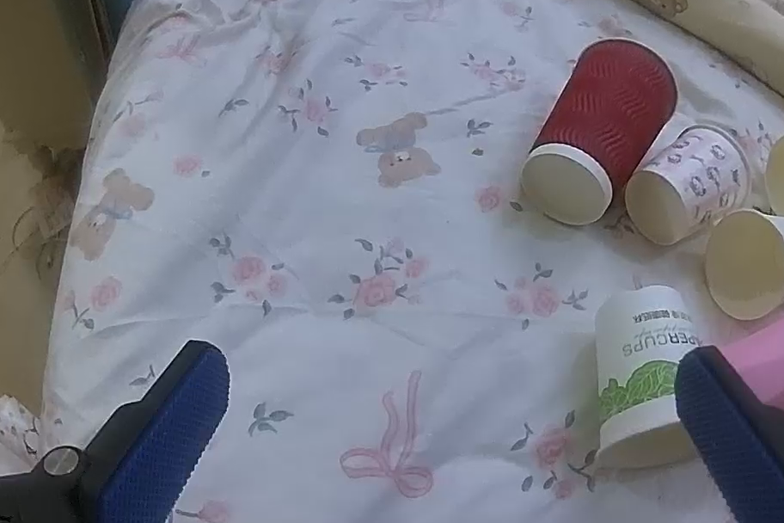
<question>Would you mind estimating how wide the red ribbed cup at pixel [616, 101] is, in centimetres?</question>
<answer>6.7 centimetres</answer>
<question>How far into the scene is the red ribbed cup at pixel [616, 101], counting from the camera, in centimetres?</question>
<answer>33.6 centimetres</answer>
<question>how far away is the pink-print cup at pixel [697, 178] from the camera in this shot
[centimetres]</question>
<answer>30.6 centimetres</answer>
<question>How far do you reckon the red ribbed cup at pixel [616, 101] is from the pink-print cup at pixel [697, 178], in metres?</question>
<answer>0.075 metres</answer>
